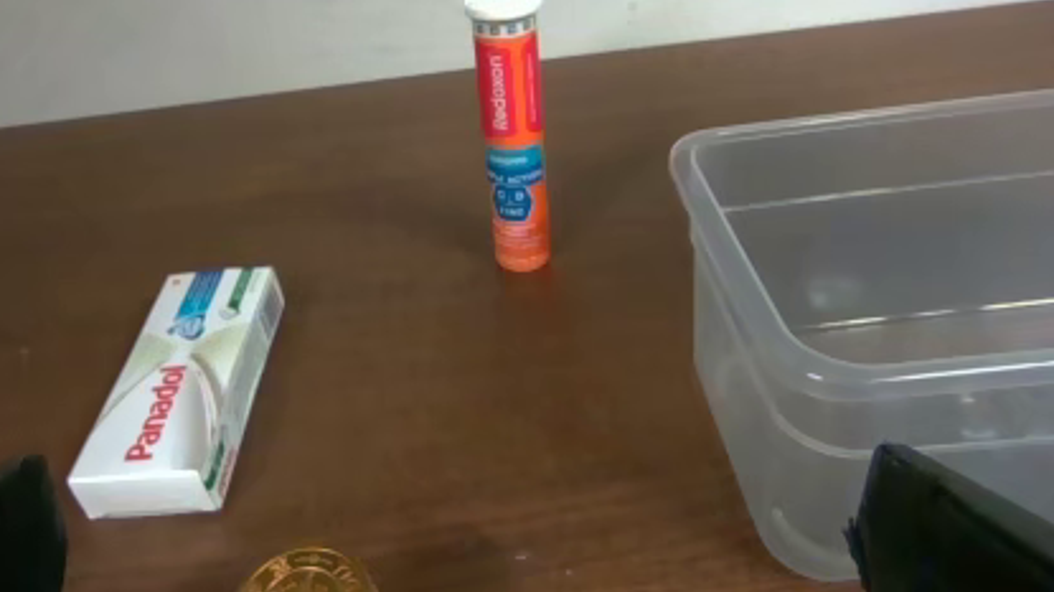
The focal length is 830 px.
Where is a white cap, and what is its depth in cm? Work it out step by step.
Pixel: (501, 1)
Edges: (466, 2), (539, 2)
Span in pixels = 539 − 466 = 73 px
True span ≈ 3.0 cm
Depth = focal length × true span ÷ span in pixels = 830 × 3.0 ÷ 73 = 34.1 cm
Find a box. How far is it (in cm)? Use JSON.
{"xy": [156, 458], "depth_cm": 29.4}
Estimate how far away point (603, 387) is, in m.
0.337
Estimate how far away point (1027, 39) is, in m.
0.572
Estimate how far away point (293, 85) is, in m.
0.623
